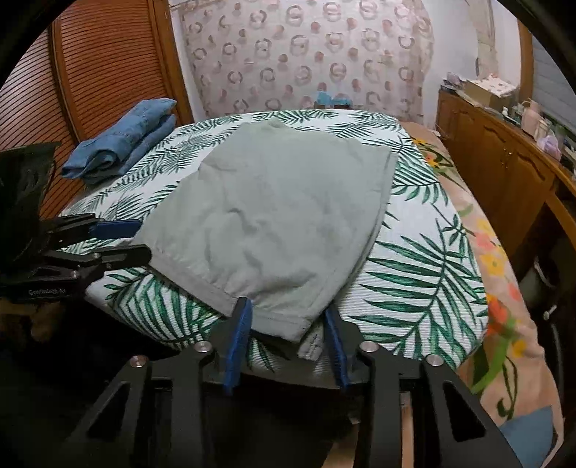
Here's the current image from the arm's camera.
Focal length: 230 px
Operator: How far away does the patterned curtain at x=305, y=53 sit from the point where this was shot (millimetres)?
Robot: 1486 millimetres
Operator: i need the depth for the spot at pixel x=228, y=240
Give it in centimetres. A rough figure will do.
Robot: 16 centimetres
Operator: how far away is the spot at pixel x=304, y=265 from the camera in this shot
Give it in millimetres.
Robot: 145 millimetres
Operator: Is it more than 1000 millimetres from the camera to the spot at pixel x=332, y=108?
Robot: Yep
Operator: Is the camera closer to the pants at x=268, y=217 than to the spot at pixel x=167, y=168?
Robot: Yep
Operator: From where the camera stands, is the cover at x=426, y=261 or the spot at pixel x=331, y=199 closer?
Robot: The cover at x=426, y=261
